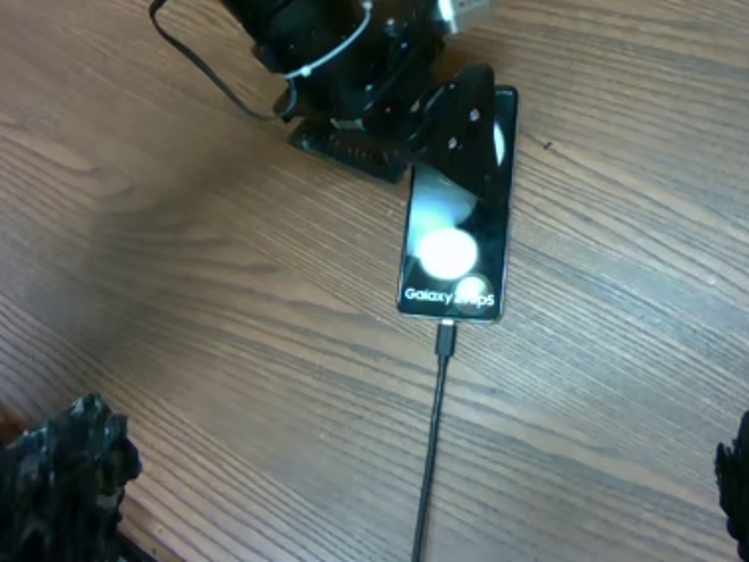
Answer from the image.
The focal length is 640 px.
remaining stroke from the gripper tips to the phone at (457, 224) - 31.6 cm
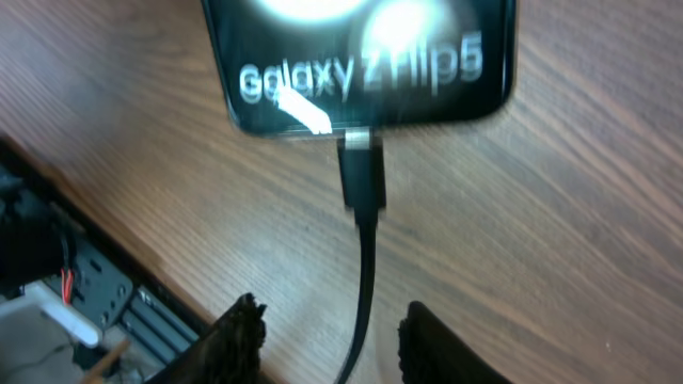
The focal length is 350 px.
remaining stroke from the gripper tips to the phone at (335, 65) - 0.9 cm
